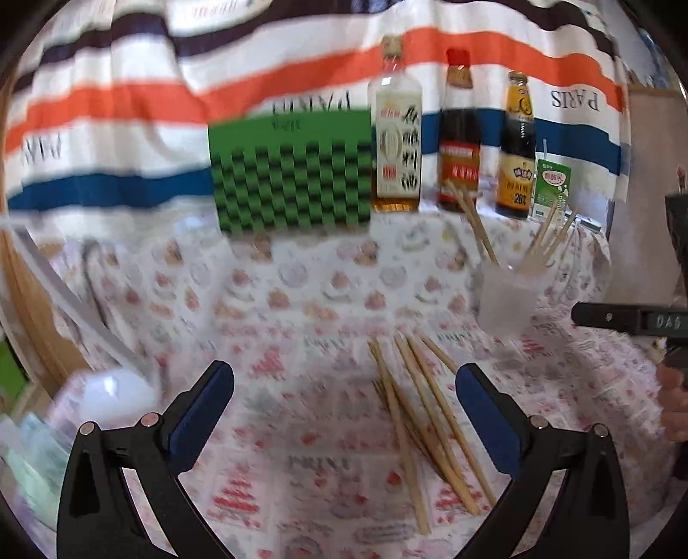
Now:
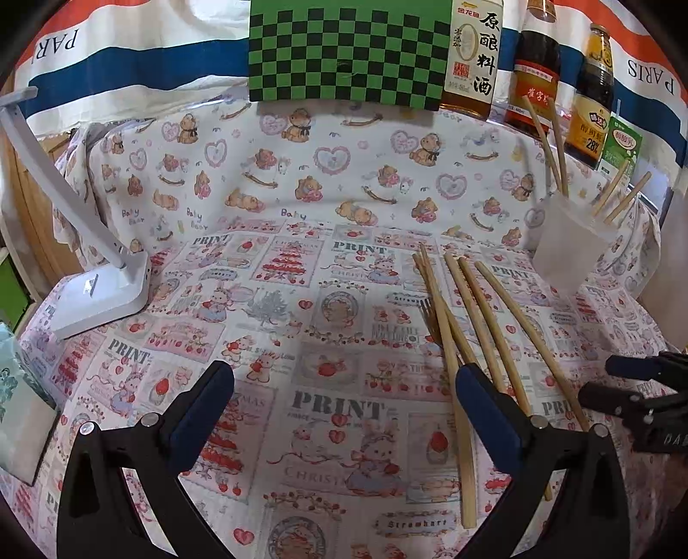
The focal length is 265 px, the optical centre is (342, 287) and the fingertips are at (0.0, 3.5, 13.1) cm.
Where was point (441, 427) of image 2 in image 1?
[394, 469]
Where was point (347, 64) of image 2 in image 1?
[292, 196]
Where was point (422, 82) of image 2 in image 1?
[353, 202]
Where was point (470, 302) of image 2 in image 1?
[415, 372]
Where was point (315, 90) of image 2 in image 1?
[270, 223]
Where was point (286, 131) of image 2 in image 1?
[253, 255]
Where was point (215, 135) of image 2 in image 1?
[196, 259]
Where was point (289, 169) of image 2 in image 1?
[260, 284]
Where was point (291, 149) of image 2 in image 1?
[260, 269]
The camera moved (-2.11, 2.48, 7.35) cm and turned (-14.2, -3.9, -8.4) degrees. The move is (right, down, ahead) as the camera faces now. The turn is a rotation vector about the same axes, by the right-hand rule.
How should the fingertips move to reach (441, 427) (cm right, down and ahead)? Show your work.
Same point in image 1: (394, 469)
Lens distortion: too large to triangulate
Estimated depth ≈ 13.2 cm
Right of the camera ≈ 5.8 cm
Down from the camera ≈ 8.2 cm
From the fingertips = (right, down, depth) − fingertips = (5.8, 8.2, 13.2) − (0.0, 3.5, 13.1) = (5.8, 4.7, 0.1) cm
Would the fingertips close on that exact spot? no
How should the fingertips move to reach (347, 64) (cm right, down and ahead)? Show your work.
Same point in image 1: (292, 196)
Lens distortion: too large to triangulate
Estimated depth ≈ 16.4 cm
Right of the camera ≈ 0.4 cm
Down from the camera ≈ -18.7 cm
From the fingertips = (right, down, depth) − fingertips = (0.4, -18.7, 16.4) − (0.0, 3.5, 13.1) = (0.4, -22.2, 3.3) cm
Would the fingertips close on that exact spot? no
